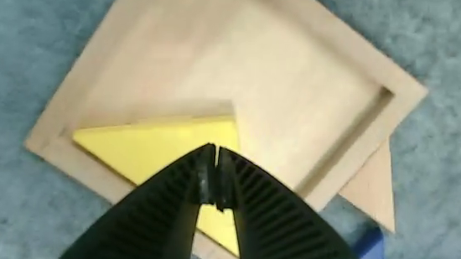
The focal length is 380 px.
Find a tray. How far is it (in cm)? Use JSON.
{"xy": [216, 34], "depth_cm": 15.6}
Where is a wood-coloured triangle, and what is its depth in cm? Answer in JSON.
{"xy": [375, 186], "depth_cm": 16.5}
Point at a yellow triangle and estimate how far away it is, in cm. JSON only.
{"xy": [144, 146], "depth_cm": 16.2}
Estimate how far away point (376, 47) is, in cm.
16.0
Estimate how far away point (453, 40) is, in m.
0.160
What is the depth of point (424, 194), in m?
0.176
